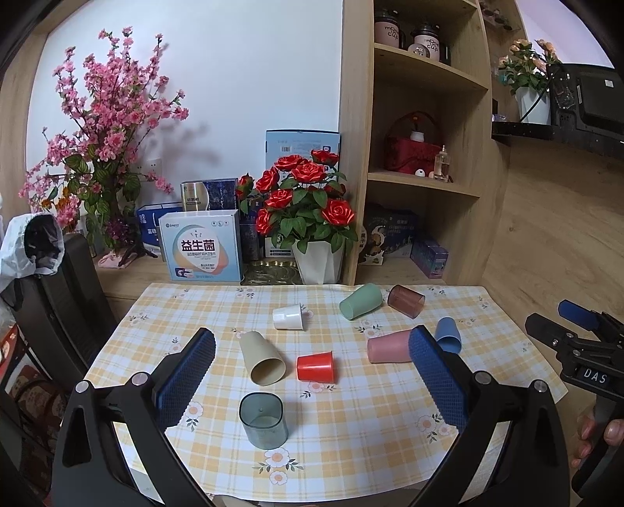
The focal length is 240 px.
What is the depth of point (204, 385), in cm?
38.6
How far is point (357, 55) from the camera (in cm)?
51.2
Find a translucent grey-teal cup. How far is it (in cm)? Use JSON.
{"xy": [261, 410], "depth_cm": 32.6}
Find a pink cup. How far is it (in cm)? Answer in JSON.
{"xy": [390, 347], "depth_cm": 44.4}
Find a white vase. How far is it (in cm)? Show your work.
Position in the image: (319, 266)
Edges: (297, 263), (341, 261)
Size in the image = sqrt((341 - 297)^2 + (263 - 261)^2) = 44 px
Physical size ≈ 13.5 cm
Distance = focal length * physical size / size in the image = 240 * 13.5 / 44 = 73.6 cm
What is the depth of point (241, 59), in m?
0.685
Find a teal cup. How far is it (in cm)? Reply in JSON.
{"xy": [367, 298], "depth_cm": 60.0}
